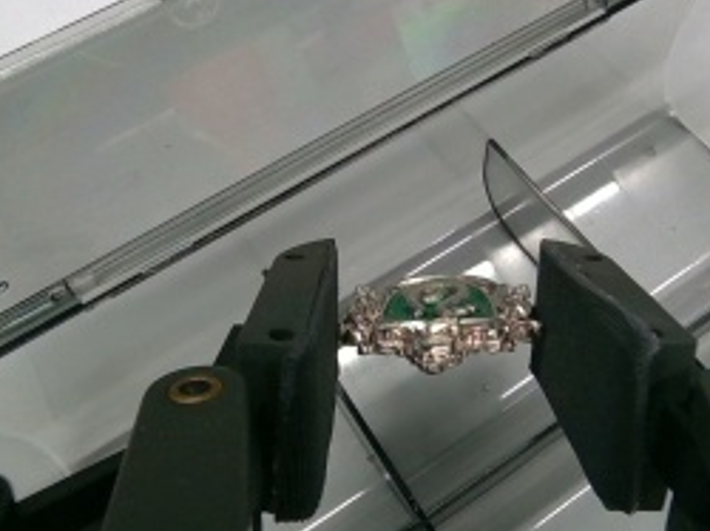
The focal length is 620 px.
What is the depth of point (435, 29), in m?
0.19
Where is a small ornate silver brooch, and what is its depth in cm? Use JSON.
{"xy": [430, 322], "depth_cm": 9.3}
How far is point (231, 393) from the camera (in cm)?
7.1
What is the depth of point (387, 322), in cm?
9.4
